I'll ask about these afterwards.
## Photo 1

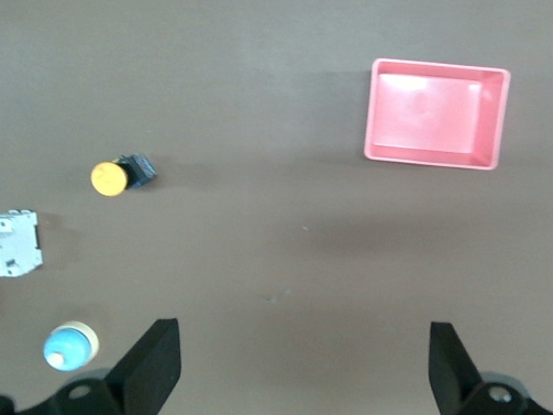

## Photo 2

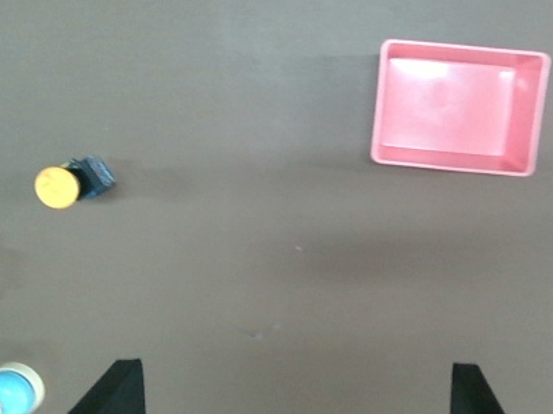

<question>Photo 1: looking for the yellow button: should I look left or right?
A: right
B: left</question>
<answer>B</answer>
